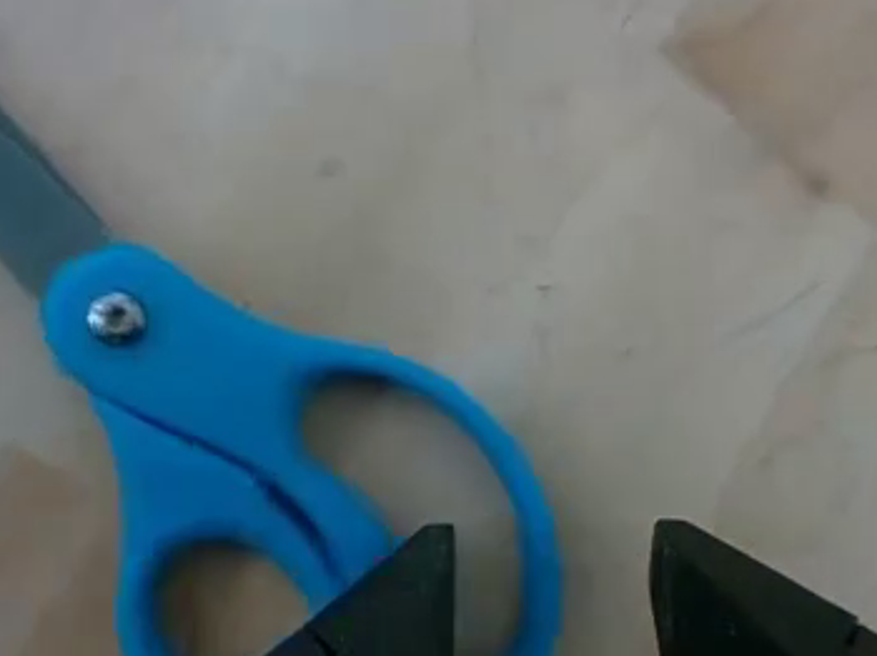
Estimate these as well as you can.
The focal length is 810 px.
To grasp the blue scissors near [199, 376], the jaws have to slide left.
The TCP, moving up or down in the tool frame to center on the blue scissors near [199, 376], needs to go 2.6 cm up.
